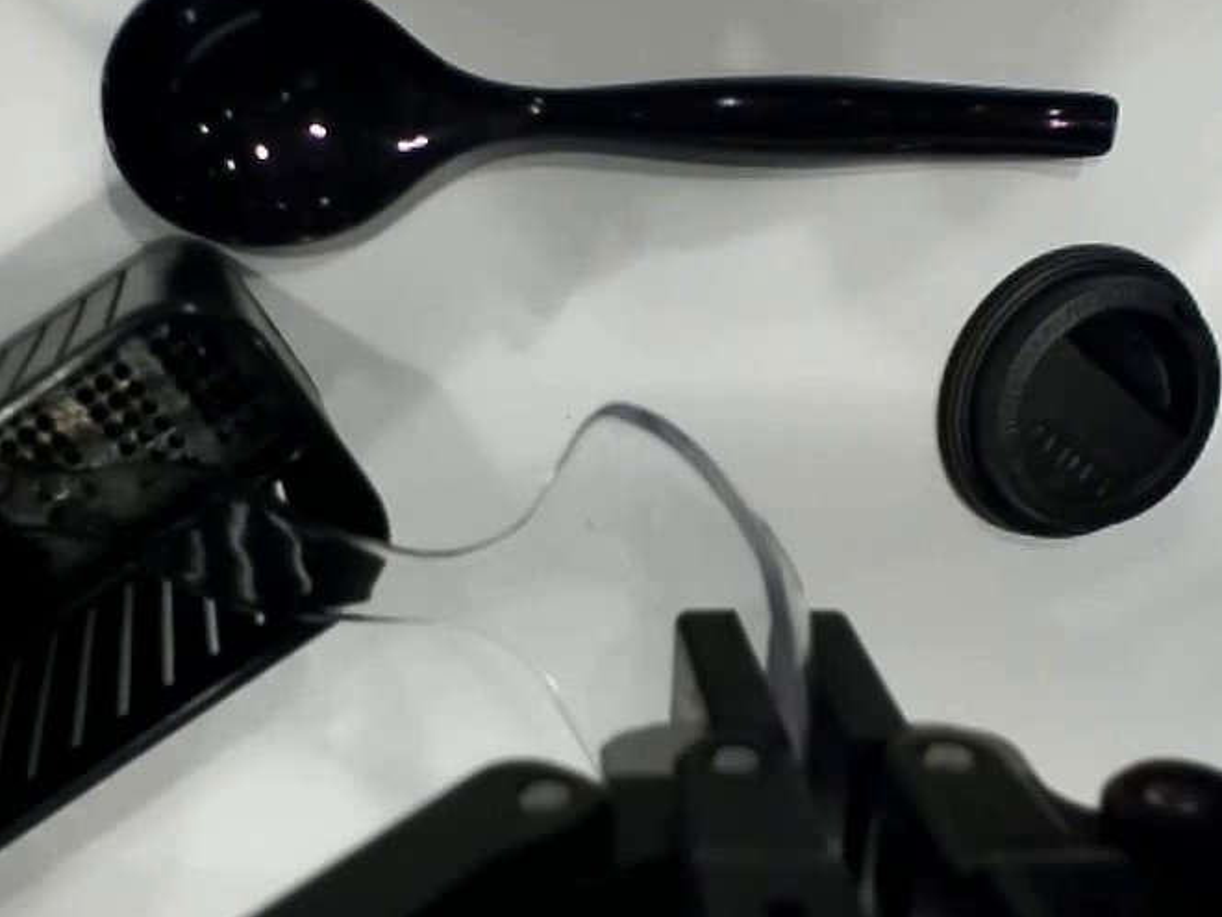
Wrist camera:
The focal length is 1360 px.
Ignore everything else; how wide is the black lid?
around 7.5 cm
Which is the closer of the two, the black ladle or the black lid?
the black ladle
